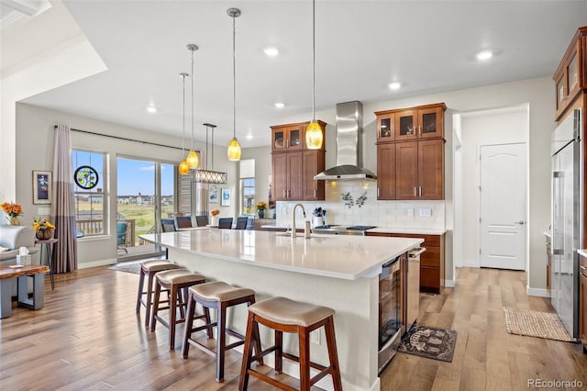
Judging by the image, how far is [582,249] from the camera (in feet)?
8.96

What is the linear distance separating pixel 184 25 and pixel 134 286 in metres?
3.65

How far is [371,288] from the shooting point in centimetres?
203

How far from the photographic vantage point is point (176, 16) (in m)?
2.93

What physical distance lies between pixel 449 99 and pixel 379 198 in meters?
1.79

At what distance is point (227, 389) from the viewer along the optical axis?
220 cm

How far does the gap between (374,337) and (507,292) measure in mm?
3506

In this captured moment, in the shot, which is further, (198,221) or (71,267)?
(198,221)

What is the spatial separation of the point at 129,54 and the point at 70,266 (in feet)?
13.5

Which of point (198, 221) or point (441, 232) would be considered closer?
point (441, 232)

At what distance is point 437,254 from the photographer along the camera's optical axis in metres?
4.55

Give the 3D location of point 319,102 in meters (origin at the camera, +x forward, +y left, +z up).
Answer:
(5.48, -0.43, 1.53)

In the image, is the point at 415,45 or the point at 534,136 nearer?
the point at 415,45

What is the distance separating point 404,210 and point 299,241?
9.27 ft

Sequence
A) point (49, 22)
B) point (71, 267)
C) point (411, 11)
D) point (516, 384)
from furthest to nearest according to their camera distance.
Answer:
point (71, 267) → point (49, 22) → point (411, 11) → point (516, 384)

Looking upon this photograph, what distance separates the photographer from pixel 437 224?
500 centimetres

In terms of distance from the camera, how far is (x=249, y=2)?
2.73 meters

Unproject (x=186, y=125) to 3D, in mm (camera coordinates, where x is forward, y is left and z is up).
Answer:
(7008, 2245, 1474)

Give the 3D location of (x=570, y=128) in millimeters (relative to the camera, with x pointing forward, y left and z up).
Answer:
(2936, -2442, 593)

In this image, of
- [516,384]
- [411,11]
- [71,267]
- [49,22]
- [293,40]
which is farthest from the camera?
[71,267]

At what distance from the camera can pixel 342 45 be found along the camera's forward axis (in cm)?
347

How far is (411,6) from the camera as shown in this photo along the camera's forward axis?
2.79 metres

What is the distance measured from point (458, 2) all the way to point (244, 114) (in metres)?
4.20
